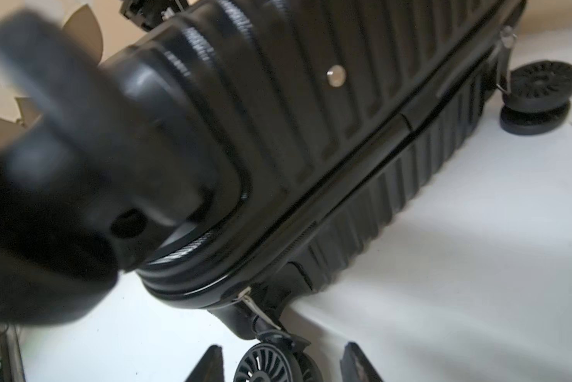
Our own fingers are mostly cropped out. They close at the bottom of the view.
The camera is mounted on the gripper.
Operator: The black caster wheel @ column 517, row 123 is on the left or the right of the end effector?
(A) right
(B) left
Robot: (A)
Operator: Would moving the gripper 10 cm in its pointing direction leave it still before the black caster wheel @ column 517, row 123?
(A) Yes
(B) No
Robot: (A)
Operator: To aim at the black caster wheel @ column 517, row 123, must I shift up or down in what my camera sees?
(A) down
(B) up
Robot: (B)
